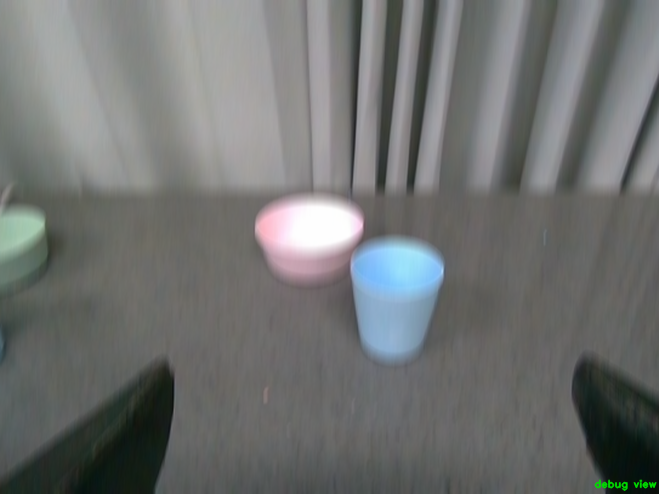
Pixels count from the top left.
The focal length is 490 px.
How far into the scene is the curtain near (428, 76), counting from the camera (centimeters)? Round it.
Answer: 62 cm
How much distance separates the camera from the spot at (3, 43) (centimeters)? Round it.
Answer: 63 cm
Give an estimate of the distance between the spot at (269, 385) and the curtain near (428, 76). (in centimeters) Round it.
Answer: 44 cm
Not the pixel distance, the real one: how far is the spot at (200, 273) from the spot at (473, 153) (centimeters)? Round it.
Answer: 42 cm
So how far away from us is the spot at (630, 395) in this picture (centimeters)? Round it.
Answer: 8 cm
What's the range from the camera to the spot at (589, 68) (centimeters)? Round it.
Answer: 61 cm
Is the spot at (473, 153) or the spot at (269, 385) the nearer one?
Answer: The spot at (269, 385)
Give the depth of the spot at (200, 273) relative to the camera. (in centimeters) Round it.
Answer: 54 cm
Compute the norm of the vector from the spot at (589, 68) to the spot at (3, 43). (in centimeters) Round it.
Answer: 75 cm
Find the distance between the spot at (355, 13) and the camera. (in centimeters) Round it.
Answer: 59 cm
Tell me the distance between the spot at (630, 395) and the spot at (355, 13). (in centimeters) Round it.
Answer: 59 cm
